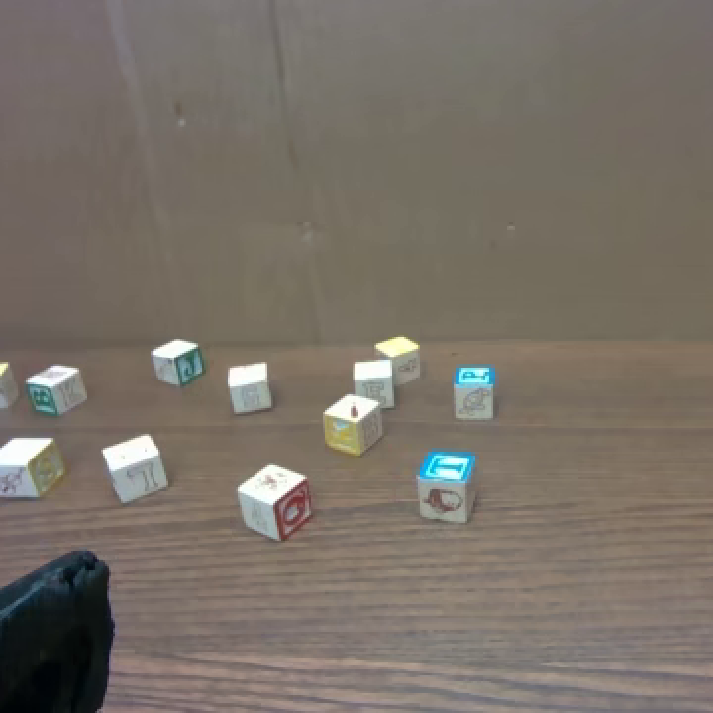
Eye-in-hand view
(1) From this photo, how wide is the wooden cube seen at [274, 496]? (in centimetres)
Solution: 4.6 cm
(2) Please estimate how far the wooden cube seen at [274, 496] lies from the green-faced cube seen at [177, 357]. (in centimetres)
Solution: 24.8 cm
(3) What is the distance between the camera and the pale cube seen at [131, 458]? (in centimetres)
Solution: 42.4 cm
